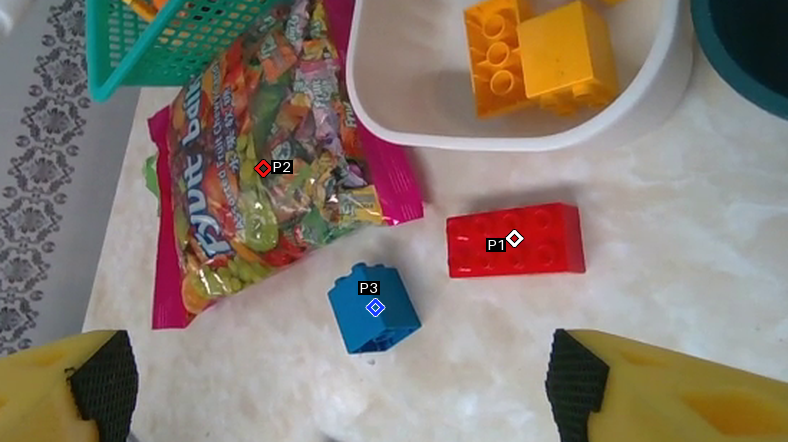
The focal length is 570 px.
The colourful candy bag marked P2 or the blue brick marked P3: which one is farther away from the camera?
The colourful candy bag.
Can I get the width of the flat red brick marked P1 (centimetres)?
3.1 centimeters.
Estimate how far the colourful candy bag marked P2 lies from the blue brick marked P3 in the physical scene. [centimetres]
12.5 centimeters.
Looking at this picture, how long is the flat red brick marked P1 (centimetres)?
6.6 centimeters.
